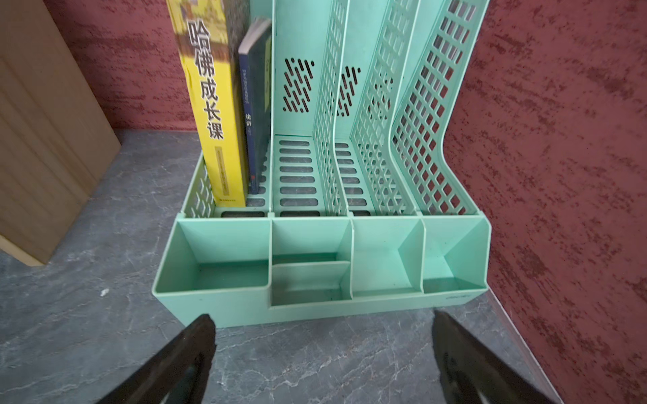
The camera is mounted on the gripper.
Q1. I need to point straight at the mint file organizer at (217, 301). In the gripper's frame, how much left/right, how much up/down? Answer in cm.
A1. Shift 8.4 cm left and 6.3 cm down.

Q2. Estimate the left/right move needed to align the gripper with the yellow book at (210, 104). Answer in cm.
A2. About 10.6 cm left.

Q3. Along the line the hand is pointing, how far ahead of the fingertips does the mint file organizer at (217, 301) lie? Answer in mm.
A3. Around 66 mm to go.

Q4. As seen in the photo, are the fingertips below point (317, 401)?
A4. No.

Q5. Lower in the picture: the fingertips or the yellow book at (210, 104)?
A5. In the picture, the fingertips appear lower than the yellow book at (210, 104).

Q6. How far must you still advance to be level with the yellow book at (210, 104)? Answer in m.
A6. Looks like 0.167 m.

